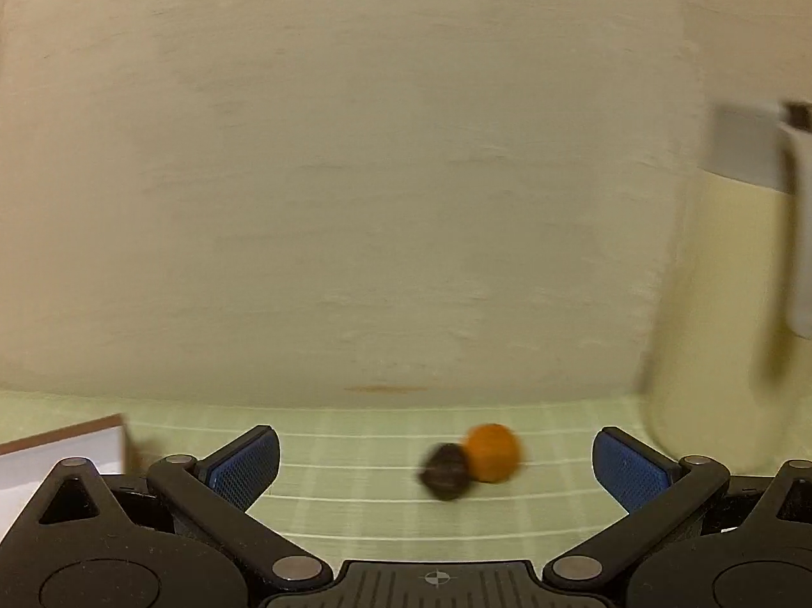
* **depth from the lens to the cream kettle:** 25.2 centimeters
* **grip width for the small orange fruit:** 3.8 centimeters
